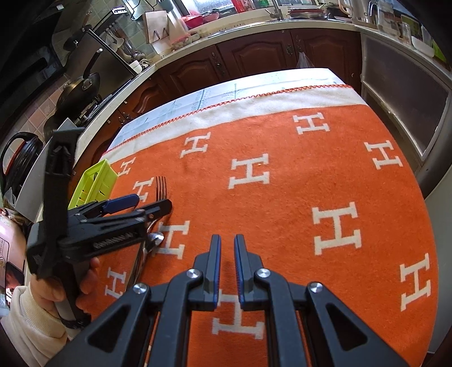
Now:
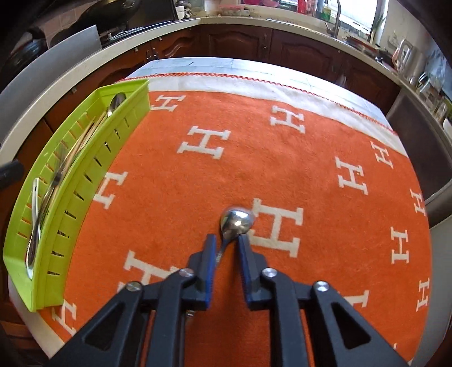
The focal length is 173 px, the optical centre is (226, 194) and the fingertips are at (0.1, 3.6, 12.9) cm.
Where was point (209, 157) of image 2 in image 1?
[140, 202]
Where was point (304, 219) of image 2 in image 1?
[189, 229]
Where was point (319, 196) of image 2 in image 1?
[204, 206]
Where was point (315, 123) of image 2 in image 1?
[221, 134]
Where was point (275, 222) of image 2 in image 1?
[169, 236]
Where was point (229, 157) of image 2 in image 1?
[150, 198]
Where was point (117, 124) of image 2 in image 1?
[95, 196]
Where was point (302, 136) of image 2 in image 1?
[202, 156]
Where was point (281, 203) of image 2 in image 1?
[174, 221]
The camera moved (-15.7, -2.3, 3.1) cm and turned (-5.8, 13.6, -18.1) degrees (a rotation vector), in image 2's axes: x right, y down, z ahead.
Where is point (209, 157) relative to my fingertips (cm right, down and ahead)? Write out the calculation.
In image 1: (140, 202)
Lens distortion: too large to triangulate
Estimated depth ~ 16.8 cm
Right of the camera = (x - centre x) * depth / focal length = (209 - 226) * 16.8 / 173 = -1.7 cm
Down from the camera = (y - centre y) * depth / focal length = (157 - 194) * 16.8 / 173 = -3.6 cm
Offset = (right, down, depth) - fingertips = (-1.7, -3.6, 16.8) - (0.1, 3.6, 12.9) = (-1.8, -7.2, 3.9) cm
Between the fingers? no
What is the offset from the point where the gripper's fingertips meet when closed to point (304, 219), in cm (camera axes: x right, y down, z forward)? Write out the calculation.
In image 1: (189, 229)
Lens distortion: small
Corrected for the turn = (189, 229) rotated by (5.8, -13.6, 18.1) degrees = (137, 193)
Shift in x = 137 - 304 = -167 px
Pixels from centre = 137 - 226 = -89 px
Depth = (focal length * move right - pixels from centre * move ahead) / shift = (173 * (-15.7) - (-89) * 3.1) / (-167) = (-2716.1 - (-275.9)) / (-167) = -2440.2 / (-167) = 14.6 cm
Right of the camera ~ 7.1 cm
Down from the camera ~ 2.3 cm
Offset = (right, down, depth) - fingertips = (7.1, 2.3, 14.6) - (0.1, 3.6, 12.9) = (7.0, -1.3, 1.7) cm
Between the fingers? no
